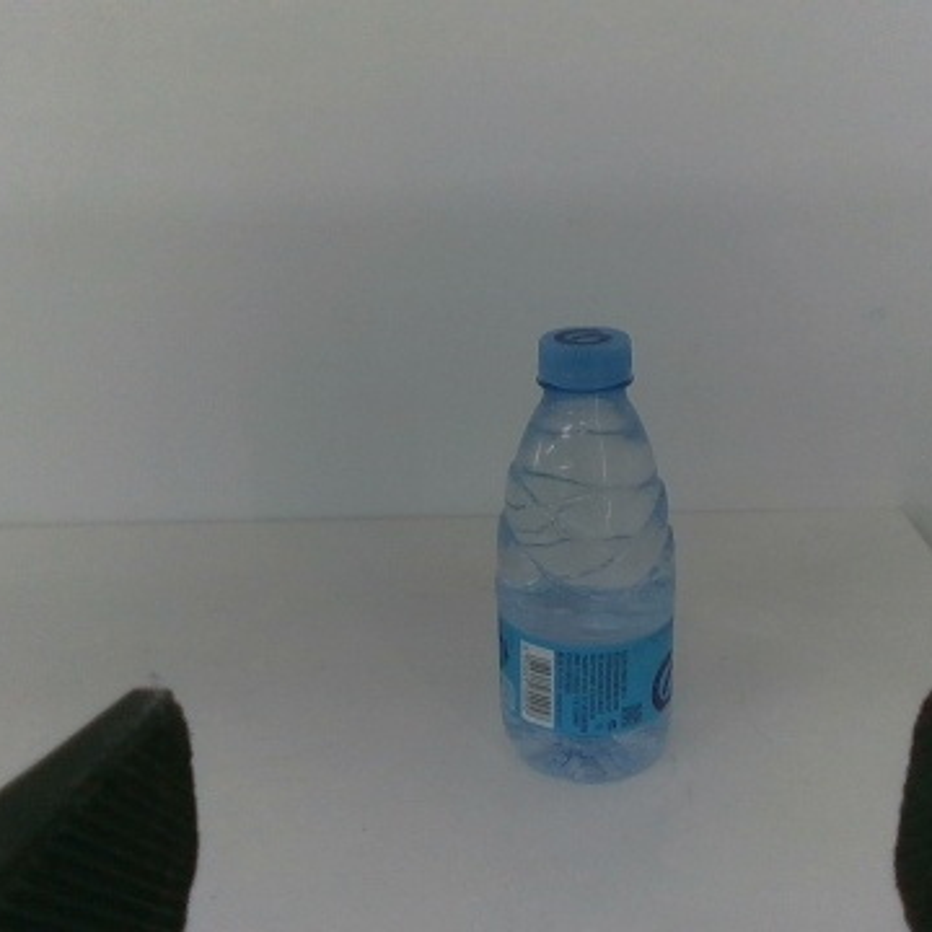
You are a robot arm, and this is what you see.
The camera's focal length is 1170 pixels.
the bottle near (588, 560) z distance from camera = 39 cm
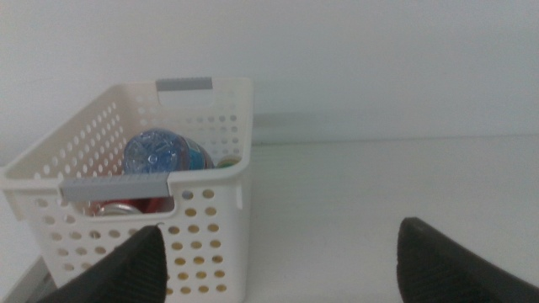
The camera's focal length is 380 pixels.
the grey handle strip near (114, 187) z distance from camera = 25 cm
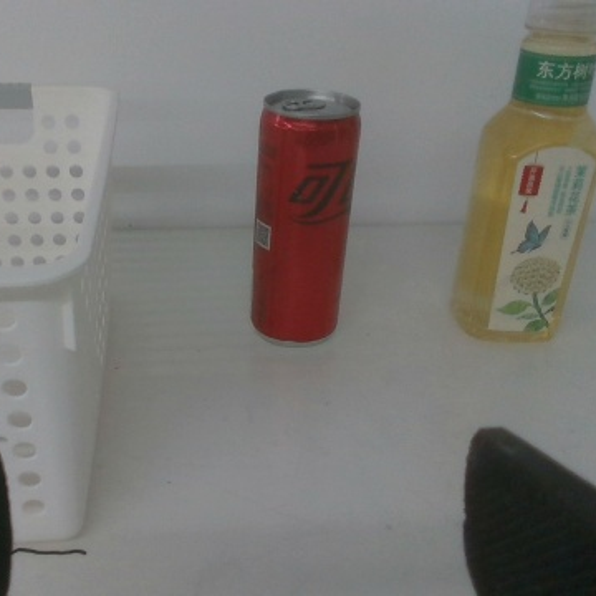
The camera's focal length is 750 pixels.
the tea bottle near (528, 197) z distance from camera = 42 cm
